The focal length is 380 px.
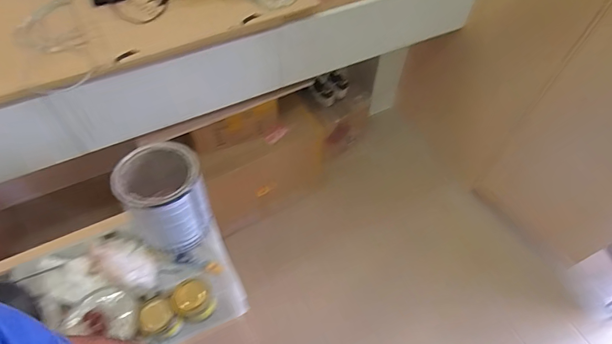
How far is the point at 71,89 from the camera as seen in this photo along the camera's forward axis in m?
0.794

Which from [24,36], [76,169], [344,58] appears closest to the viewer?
[24,36]

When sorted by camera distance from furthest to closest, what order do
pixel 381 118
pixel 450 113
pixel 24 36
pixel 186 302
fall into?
pixel 381 118
pixel 450 113
pixel 24 36
pixel 186 302

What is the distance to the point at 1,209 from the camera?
1445 millimetres

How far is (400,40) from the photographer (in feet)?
3.882

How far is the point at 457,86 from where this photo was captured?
1.627 m

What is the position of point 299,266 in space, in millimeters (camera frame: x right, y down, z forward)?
(-23, 356, 1413)

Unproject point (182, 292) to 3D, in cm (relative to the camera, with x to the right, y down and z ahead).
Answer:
(-24.3, 23.8, 74.0)

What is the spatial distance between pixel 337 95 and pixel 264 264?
0.725 metres

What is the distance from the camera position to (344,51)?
111.3cm

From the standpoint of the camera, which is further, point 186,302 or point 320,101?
point 320,101

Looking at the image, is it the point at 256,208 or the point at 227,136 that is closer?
the point at 227,136

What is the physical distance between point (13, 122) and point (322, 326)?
41.80 inches

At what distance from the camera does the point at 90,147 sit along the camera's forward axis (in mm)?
920

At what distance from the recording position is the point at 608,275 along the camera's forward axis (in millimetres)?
1352

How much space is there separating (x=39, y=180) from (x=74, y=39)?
875 mm

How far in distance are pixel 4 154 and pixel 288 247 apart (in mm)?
924

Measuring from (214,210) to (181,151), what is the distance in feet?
1.470

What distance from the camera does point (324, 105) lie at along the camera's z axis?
1.516 metres

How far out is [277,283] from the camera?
1.381m

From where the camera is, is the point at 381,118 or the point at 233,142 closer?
the point at 233,142

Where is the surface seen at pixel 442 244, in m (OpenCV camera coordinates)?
(0.537, 0.285, 1.481)

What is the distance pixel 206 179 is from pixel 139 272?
0.406 metres
